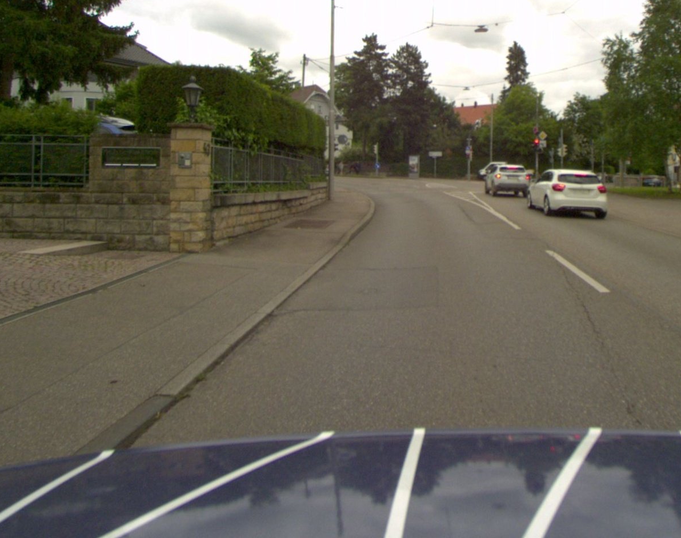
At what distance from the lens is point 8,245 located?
9.59 m

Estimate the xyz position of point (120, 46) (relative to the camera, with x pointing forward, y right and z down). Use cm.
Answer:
(2192, -899, -925)

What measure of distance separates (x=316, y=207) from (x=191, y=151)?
9.13 metres

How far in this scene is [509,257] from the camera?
8.86 meters

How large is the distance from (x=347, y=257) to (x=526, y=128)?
51512mm

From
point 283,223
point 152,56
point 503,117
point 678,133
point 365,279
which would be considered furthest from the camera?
point 503,117

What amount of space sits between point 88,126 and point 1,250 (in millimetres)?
2338

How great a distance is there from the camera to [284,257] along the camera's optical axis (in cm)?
983

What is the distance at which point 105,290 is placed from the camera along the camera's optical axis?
7.24m

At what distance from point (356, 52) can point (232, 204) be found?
191ft

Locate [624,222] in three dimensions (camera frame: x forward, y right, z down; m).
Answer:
(14.03, 8.26, -1.25)

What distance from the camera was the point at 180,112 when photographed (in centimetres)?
961

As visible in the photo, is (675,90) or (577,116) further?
(577,116)

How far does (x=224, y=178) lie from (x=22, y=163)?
3.24 m

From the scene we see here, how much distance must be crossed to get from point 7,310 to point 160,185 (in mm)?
3259

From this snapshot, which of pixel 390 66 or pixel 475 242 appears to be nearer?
pixel 475 242

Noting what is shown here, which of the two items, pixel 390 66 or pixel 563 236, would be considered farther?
pixel 390 66

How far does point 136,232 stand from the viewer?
919cm

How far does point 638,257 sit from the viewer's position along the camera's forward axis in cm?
870

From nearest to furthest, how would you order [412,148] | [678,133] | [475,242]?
[475,242]
[678,133]
[412,148]

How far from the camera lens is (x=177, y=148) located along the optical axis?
343 inches

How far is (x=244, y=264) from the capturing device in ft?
29.8

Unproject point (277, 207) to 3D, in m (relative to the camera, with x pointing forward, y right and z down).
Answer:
(12.95, -1.42, -1.52)
